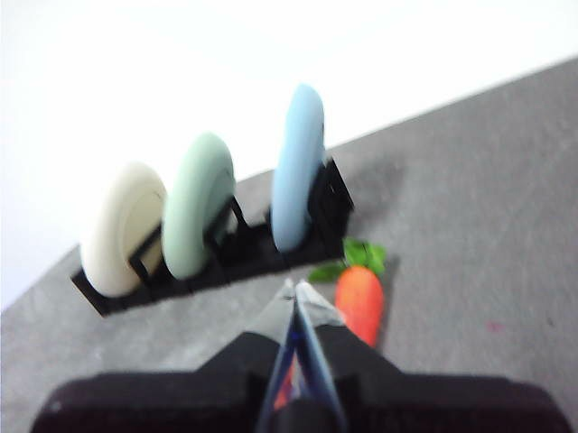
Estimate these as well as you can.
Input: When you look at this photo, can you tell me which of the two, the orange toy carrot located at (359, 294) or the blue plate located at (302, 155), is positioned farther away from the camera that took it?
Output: the blue plate
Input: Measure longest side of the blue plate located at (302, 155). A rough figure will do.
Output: 184 millimeters
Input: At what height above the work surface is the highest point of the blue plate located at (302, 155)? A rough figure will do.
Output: 175 millimeters
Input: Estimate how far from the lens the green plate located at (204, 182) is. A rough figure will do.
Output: 474 millimeters
